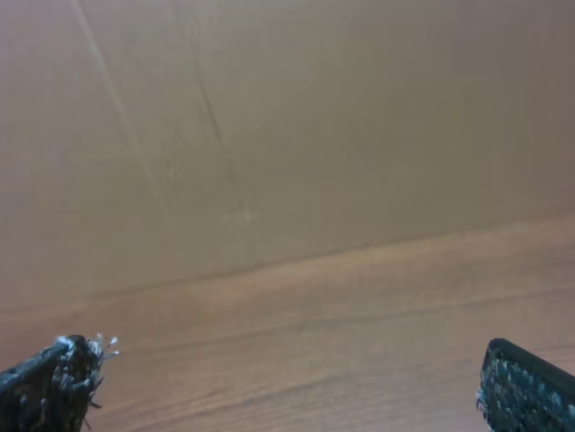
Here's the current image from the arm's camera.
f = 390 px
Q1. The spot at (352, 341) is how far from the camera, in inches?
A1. 20.9 inches

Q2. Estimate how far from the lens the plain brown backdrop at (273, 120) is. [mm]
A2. 597 millimetres

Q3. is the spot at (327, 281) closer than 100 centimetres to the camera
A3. Yes

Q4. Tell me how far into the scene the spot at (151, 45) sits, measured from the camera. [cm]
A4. 55.3 centimetres

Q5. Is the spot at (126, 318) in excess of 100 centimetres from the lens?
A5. No

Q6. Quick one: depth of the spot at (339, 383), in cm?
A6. 48.1 centimetres

